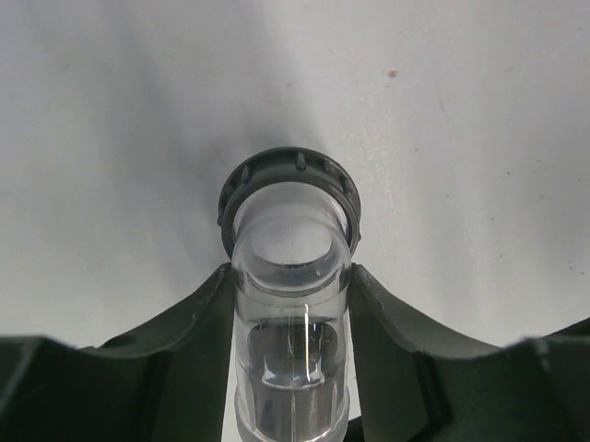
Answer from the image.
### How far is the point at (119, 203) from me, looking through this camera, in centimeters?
18.9 centimeters

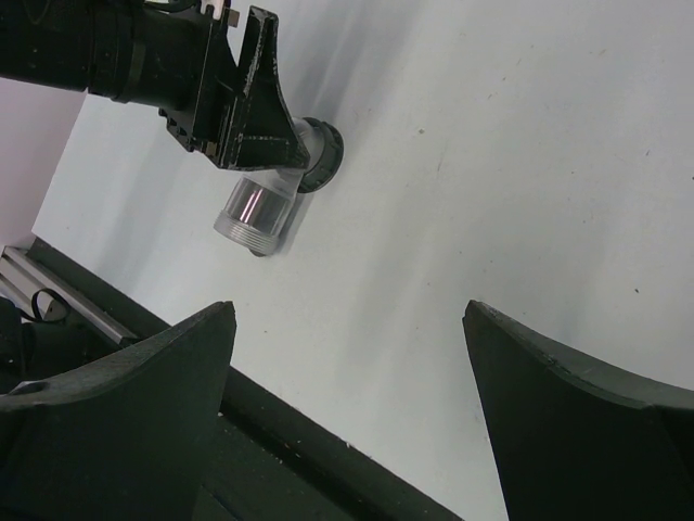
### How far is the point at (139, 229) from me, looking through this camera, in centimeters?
50.7 centimeters

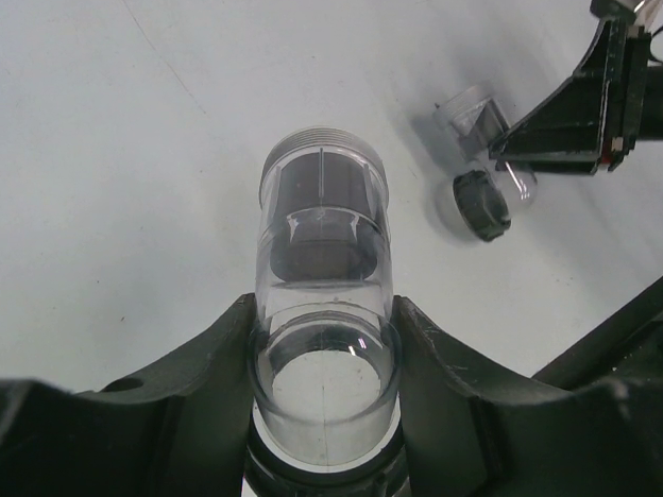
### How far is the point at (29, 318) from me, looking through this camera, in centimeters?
28.3 centimeters

